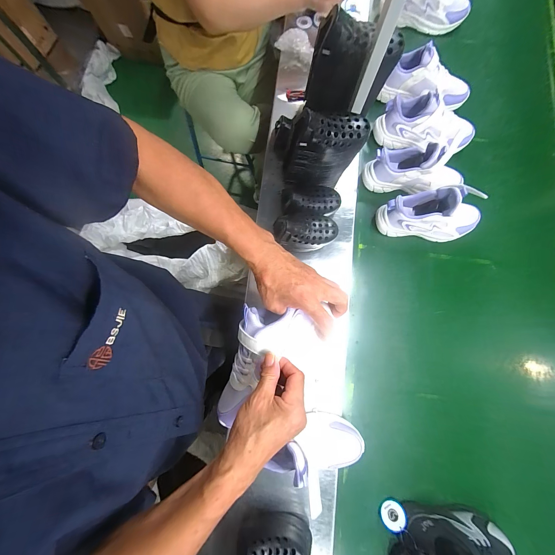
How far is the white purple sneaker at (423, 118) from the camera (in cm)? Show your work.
Edge pixels: (374, 123), (475, 130)
Real size across the line of sight ≈ 24.7 cm
Size in the image = √((475 − 374)² + (130 − 123)²) = 101 px
Focal length ≈ 250 px
Distance = focal length × real size / size in the image = 250 × 24.7 / 101 = 61.1 cm
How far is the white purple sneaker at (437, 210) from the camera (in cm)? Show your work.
Edge pixels: (374, 219), (487, 197)
Real size across the line of sight ≈ 25.2 cm
Size in the image = √((487 − 374)² + (219 − 197)²) = 115 px
Distance = focal length × real size / size in the image = 250 × 25.2 / 115 = 54.8 cm
